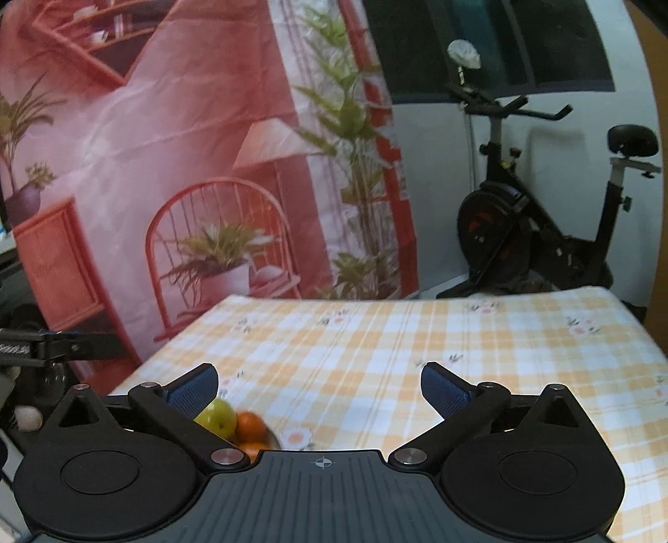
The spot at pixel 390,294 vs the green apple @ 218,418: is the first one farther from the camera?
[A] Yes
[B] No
[A]
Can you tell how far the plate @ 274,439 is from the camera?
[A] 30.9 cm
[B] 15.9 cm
[A]
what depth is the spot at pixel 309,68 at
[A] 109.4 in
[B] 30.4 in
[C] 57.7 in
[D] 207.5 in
[B]
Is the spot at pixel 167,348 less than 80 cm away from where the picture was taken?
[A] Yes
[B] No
[A]
